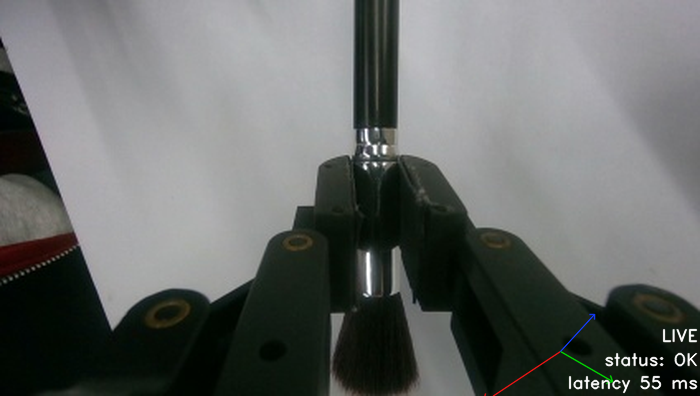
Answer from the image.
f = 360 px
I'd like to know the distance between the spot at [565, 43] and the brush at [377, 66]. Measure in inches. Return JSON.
{"value_in": 4.0}
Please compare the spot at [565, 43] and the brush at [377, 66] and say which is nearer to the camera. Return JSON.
{"value": "brush at [377, 66]"}
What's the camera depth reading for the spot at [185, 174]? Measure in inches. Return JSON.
{"value_in": 7.3}
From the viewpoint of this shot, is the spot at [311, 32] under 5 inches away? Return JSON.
{"value": false}
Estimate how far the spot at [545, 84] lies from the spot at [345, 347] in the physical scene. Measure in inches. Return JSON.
{"value_in": 4.9}
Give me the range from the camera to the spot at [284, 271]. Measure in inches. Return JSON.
{"value_in": 2.5}
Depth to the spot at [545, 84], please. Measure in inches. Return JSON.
{"value_in": 5.5}
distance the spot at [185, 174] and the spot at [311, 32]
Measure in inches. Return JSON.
{"value_in": 3.8}
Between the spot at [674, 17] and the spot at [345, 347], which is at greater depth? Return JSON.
{"value": "spot at [674, 17]"}
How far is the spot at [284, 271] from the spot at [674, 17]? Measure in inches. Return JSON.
{"value_in": 6.5}
